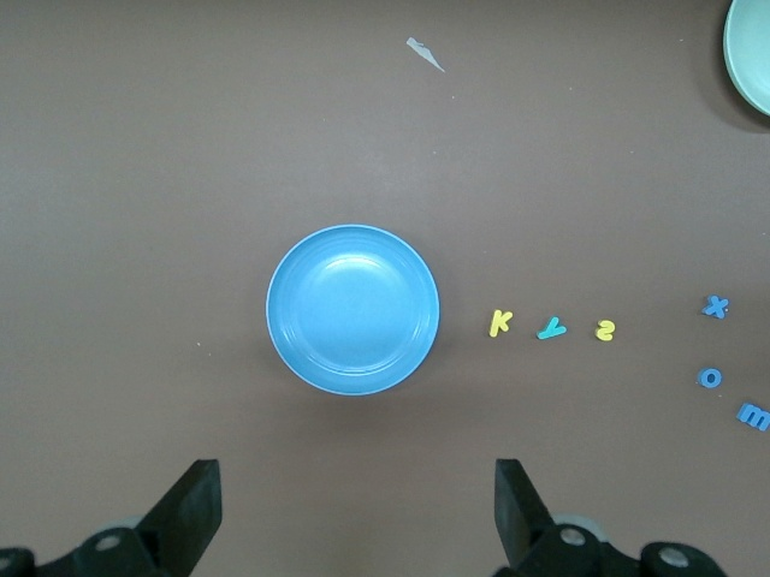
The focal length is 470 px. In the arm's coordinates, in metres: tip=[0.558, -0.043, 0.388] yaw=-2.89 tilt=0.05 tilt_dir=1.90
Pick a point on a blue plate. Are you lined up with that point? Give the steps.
Blue plate: pixel (351, 293)
Where the gripper would land: (378, 301)
Gap right in the picture ≈ -0.031 m
Gap up in the picture ≈ 0.010 m
Picture right, in the arm's axes = (cos(yaw), sin(yaw)) = (cos(-2.89), sin(-2.89)) = (-0.969, -0.249)
Picture up, in the arm's axes = (-sin(yaw), cos(yaw)) = (0.249, -0.969)
Move = gap right × picture right + gap up × picture up = -0.031 × (-0.969, -0.249) + 0.010 × (0.249, -0.969) = (0.033, -0.002) m
Goal = tip + move = (0.558, -0.043) + (0.033, -0.002) = (0.591, -0.045) m
Length of the move = √(0.033² + (-0.002)²) = 0.033 m
Lined up (within 0.02 m)? 0.033 ≥ 0.02, so no
